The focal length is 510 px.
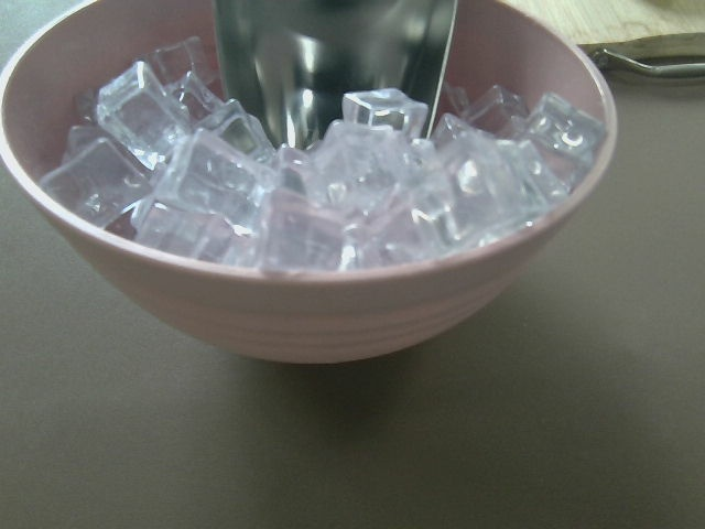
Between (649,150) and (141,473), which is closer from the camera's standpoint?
(141,473)

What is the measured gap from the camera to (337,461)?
20.5cm

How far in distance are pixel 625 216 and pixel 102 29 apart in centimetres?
25.9

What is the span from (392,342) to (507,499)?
91mm

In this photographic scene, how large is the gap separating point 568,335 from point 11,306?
262 mm

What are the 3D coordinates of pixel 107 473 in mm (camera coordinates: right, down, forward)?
(-98, 82, 204)

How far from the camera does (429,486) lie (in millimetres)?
200

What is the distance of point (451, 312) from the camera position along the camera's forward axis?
0.152 metres

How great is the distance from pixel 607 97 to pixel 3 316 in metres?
0.270

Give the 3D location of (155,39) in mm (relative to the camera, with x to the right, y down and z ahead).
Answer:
(-83, -96, 215)

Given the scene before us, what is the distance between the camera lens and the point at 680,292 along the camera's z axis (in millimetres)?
244

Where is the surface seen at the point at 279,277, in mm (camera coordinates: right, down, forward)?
(-17, 2, 119)

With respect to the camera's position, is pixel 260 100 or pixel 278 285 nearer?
pixel 278 285

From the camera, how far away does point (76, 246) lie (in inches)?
5.58

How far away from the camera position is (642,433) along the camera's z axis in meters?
0.210

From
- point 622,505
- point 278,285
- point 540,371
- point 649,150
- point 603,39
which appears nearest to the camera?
point 278,285

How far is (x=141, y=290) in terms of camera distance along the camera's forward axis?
141 millimetres

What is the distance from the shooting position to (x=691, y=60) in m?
0.331

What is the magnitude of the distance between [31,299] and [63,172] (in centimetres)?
10.0

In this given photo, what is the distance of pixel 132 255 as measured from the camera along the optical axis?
123 millimetres

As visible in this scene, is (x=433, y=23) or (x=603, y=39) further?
(x=603, y=39)

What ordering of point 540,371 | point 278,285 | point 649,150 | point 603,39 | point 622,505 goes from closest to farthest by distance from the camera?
point 278,285 → point 622,505 → point 540,371 → point 649,150 → point 603,39
